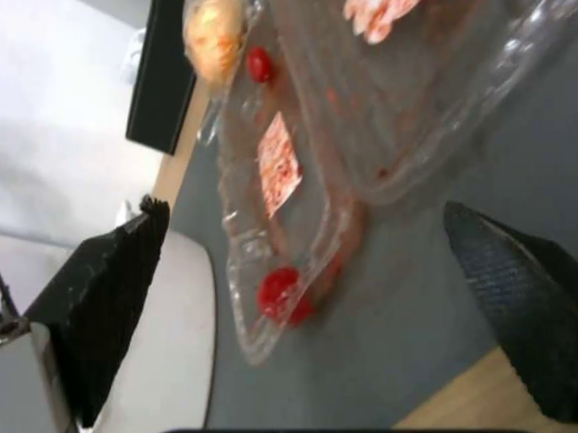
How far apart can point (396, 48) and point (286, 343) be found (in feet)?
0.476

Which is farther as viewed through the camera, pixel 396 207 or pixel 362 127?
pixel 362 127

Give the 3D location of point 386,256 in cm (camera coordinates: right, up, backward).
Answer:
(4.6, -1.4, -15.7)

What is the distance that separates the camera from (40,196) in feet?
2.650

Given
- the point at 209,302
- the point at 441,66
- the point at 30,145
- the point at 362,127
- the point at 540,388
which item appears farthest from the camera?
the point at 30,145

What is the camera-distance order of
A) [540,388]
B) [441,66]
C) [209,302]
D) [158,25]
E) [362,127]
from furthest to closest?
[158,25], [209,302], [362,127], [441,66], [540,388]

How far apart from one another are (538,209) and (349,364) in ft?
0.315

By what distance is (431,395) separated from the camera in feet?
0.424

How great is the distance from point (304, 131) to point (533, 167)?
144 mm

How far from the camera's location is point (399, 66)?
0.552 ft

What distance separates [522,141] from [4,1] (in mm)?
783

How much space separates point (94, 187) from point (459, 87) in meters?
0.891

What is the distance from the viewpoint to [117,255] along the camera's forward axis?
8.9 cm

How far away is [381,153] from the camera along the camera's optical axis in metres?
0.170

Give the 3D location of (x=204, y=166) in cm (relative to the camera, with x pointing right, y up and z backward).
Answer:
(-11.5, 5.1, -44.8)

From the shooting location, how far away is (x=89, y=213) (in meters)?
0.873

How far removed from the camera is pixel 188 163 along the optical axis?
1.737ft

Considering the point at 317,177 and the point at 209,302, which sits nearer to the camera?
the point at 317,177

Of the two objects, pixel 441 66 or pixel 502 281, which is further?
pixel 441 66

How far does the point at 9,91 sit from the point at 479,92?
838mm

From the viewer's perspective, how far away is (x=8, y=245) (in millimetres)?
827

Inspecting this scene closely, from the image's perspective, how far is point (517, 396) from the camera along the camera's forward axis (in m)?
0.105

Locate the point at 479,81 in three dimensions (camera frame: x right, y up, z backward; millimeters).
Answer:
(75, 40, -131)
